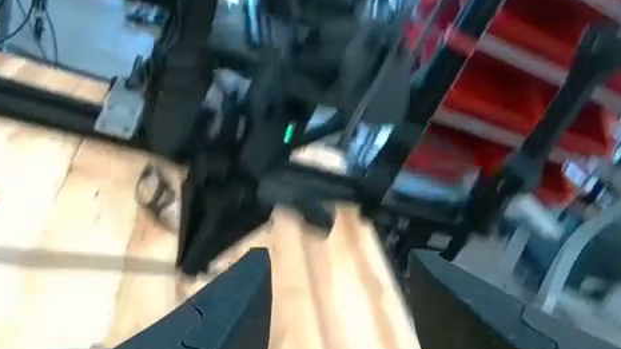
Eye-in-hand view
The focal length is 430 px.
<question>Tell me which of the point at x=490, y=78 and the point at x=370, y=268 is more distant from the lens.</question>
<answer>The point at x=490, y=78</answer>
<question>Is distance camera to the point at x=295, y=254 smaller than 10 inches?</question>
<answer>No</answer>
<question>Tell me by how much the point at x=438, y=76 is farther from the camera than the point at x=429, y=344.</question>
<answer>Roughly 22.3 inches</answer>
